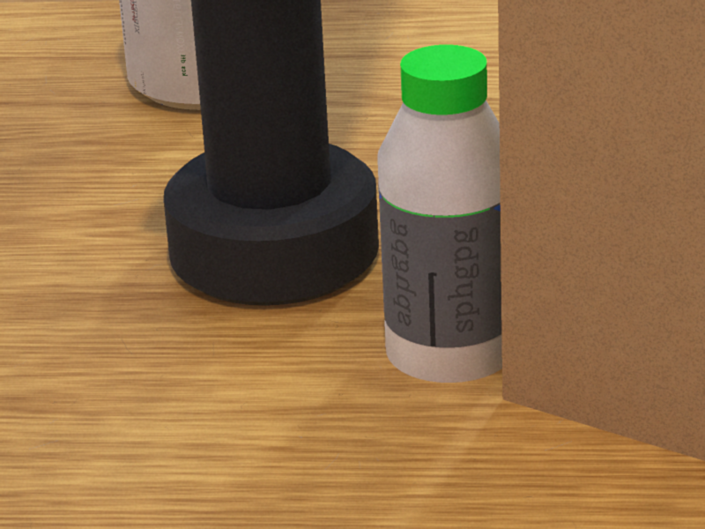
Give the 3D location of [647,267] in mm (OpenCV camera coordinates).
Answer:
(97, 1, 694)

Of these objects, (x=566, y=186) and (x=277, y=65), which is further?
(x=277, y=65)

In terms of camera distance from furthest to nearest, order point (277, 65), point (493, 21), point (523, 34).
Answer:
1. point (493, 21)
2. point (277, 65)
3. point (523, 34)

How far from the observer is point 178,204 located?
0.822 metres

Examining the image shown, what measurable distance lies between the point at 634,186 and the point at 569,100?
0.035 meters

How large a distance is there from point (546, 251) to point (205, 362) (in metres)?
0.146

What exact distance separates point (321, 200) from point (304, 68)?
0.056m

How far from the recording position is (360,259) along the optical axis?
0.827m

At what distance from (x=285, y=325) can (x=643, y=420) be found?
15.3 centimetres

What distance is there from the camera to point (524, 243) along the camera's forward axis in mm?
718

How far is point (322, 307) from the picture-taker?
32.17 inches

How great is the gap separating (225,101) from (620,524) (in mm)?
226

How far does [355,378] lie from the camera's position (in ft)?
2.533

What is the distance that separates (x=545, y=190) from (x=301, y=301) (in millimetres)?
150

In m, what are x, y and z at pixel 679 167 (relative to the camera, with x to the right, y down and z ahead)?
(0.104, -0.031, 0.670)

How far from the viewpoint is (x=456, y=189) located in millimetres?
728

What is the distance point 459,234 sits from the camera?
2.415ft

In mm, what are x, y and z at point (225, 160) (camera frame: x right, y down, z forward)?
(-49, -40, 810)

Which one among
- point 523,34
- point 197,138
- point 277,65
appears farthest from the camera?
point 197,138

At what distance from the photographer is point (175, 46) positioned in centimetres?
95.5

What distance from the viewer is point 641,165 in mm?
678

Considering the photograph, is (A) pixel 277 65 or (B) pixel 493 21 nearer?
(A) pixel 277 65

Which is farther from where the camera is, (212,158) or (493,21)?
(493,21)
